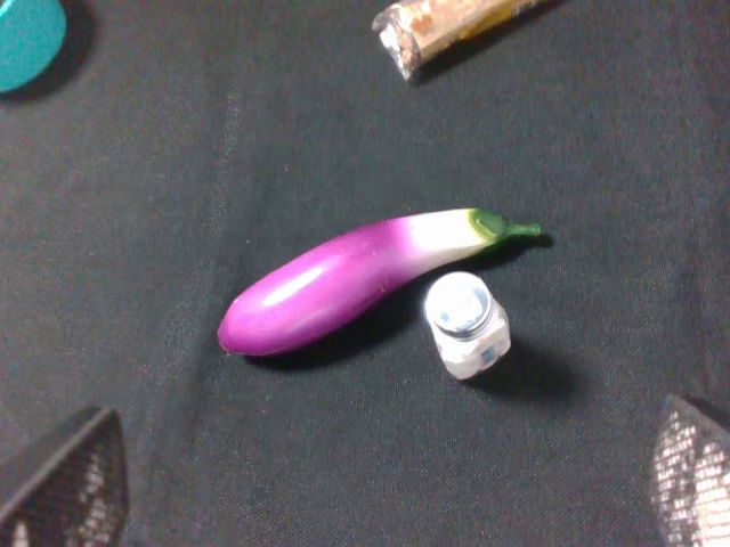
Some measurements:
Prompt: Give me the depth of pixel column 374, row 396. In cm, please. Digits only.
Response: 41

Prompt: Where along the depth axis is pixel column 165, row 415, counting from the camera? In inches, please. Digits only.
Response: 17

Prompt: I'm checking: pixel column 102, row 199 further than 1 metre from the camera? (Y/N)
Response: N

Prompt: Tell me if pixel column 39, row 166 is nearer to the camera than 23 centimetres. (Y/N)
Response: N

